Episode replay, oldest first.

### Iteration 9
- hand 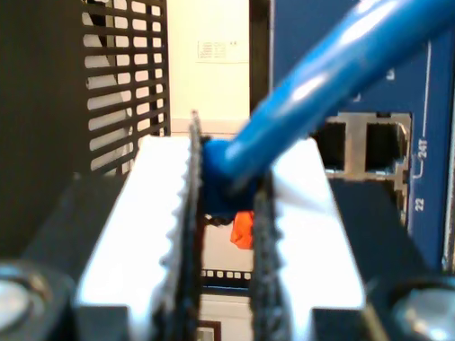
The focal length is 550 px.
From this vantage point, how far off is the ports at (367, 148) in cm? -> I'd say 14.3 centimeters.

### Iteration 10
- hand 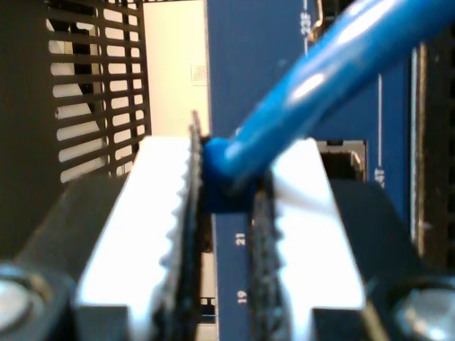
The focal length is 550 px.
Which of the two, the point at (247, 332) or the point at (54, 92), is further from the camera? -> The point at (54, 92) is the more distant one.
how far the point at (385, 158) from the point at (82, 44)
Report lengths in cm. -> That's roughly 33.1 centimeters.
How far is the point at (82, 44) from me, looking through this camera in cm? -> Around 40.6 centimeters.
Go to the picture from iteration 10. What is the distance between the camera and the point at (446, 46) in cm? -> It's 10.5 centimeters away.
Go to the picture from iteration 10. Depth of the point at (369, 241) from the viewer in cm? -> The depth is 7.7 centimeters.
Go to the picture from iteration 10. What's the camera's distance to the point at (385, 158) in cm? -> Close to 12.0 centimeters.
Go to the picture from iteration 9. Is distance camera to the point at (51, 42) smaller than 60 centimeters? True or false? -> True
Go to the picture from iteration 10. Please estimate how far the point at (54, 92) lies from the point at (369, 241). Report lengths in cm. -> roughly 32.7 centimeters
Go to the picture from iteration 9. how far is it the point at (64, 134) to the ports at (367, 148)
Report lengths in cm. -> ~25.7 centimeters
